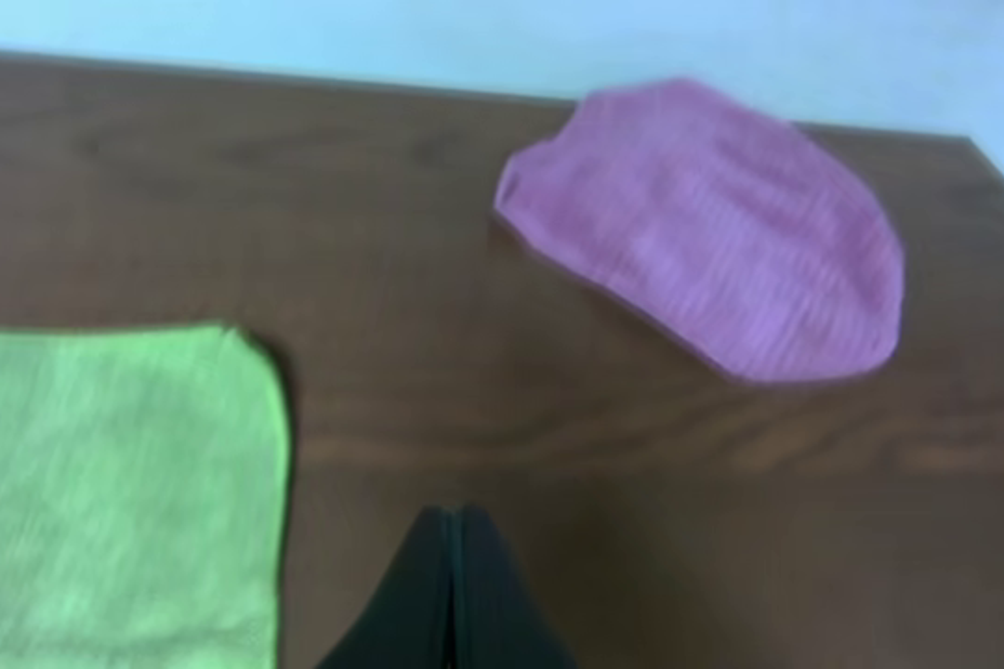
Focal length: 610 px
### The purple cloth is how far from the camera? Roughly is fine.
401 millimeters.

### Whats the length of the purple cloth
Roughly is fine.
281 millimeters.

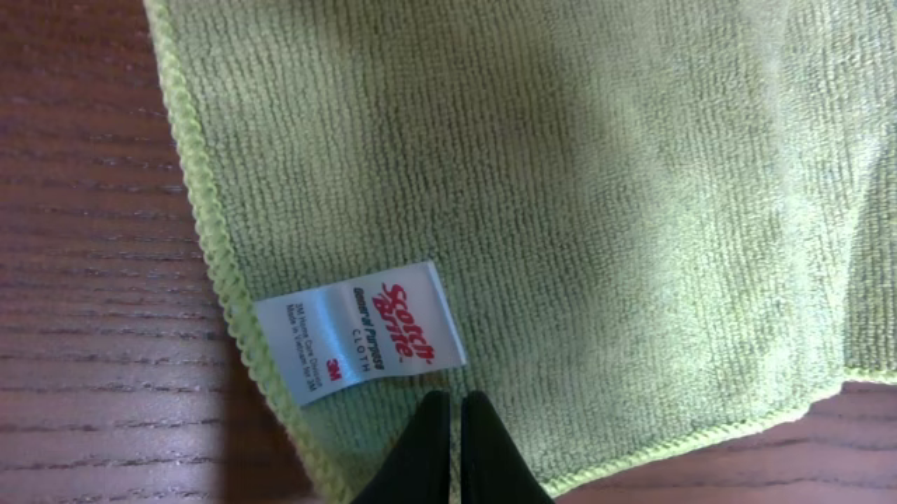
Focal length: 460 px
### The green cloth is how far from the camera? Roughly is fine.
106 millimeters.

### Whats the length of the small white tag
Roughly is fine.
36 millimeters.

